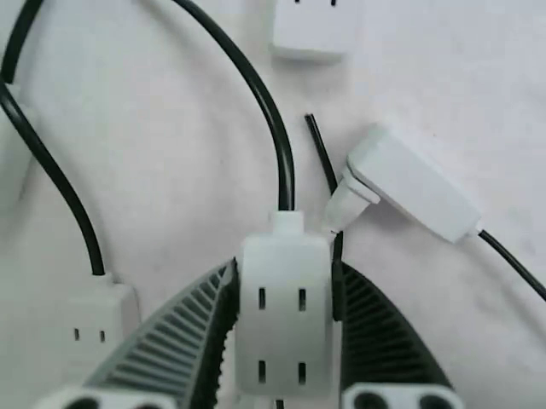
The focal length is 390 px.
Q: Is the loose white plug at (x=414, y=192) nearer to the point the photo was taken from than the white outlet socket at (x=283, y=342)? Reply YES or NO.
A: NO
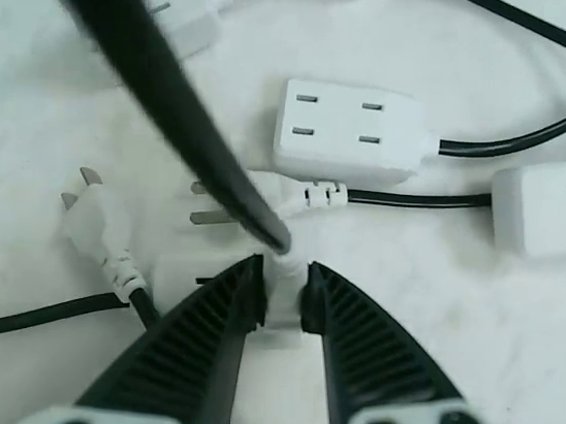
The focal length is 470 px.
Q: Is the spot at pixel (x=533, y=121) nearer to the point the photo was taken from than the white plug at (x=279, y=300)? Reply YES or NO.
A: NO
